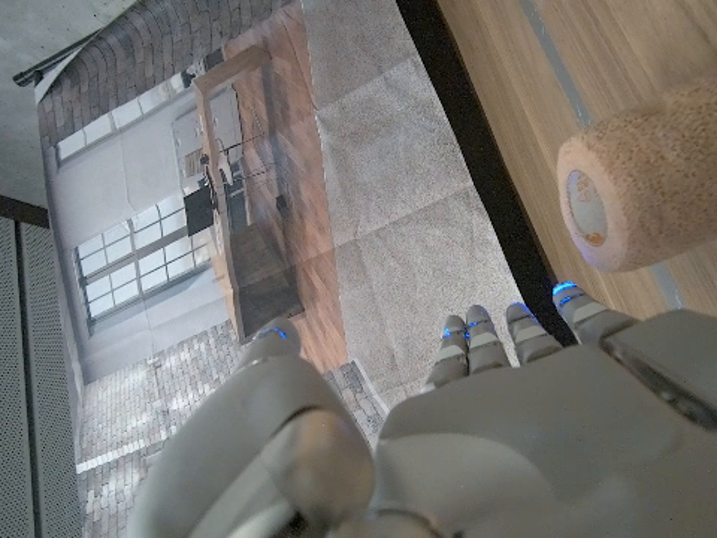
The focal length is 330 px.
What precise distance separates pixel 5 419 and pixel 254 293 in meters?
1.108

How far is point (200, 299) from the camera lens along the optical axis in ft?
2.006

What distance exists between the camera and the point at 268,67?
666 mm

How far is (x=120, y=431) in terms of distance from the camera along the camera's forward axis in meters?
0.614

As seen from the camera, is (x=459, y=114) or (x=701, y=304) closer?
(x=701, y=304)

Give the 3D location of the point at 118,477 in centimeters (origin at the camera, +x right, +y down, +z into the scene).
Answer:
(-39.6, 32.2, 59.5)

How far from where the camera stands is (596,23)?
20.3 cm

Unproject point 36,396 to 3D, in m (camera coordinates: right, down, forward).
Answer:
(-1.023, 0.382, 1.190)

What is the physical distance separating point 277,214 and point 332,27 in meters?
0.335

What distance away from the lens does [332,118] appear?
0.595m

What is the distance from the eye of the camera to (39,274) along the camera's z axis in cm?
132.1

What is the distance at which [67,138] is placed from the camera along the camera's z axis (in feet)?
2.669

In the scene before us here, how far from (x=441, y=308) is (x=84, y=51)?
3.192ft

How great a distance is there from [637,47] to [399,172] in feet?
1.211

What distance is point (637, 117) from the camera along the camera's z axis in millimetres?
118

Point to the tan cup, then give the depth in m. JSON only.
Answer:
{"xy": [710, 157], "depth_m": 0.103}

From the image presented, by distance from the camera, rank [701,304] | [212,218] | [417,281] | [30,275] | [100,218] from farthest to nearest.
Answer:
[30,275] → [100,218] → [212,218] → [417,281] → [701,304]

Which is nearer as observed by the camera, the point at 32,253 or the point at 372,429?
the point at 372,429
